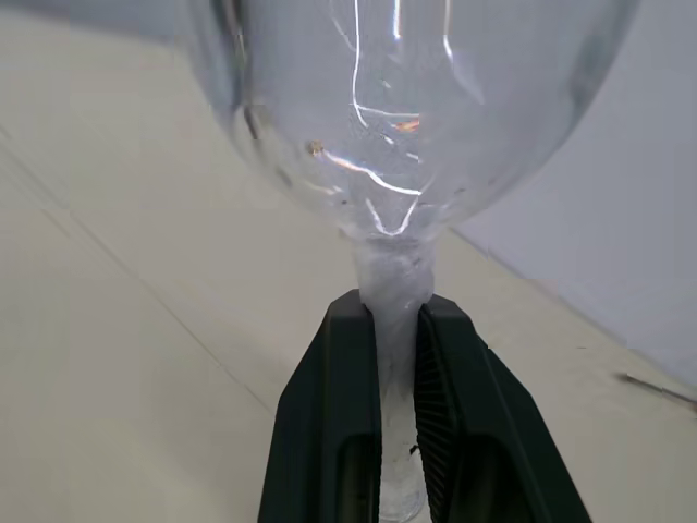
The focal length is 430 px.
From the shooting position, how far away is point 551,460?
6.0 centimetres

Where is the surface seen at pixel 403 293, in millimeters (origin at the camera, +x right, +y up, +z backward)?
(10, -6, -80)

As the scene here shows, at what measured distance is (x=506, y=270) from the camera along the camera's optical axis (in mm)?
526

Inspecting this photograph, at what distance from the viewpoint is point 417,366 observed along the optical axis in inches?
3.26

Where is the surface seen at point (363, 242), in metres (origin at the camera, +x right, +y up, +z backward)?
(0.003, 0.003, -0.083)

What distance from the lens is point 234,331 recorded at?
27.4 centimetres

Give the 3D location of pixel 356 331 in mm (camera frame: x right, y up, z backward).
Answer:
(2, -12, -73)

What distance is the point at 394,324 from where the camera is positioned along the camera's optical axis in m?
0.082

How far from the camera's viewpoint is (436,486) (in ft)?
0.227

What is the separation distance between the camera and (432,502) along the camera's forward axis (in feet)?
0.235

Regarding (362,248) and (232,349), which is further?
(232,349)

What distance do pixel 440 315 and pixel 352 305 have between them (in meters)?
0.016

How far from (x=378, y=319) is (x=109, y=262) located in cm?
25.2

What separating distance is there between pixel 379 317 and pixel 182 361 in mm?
190

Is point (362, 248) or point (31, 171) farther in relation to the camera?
point (31, 171)

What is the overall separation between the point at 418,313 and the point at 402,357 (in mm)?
10

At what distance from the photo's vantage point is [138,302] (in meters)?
0.260

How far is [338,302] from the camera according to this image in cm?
8.2

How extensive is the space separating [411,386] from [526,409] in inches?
1.02

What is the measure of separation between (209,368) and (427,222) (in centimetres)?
19.2
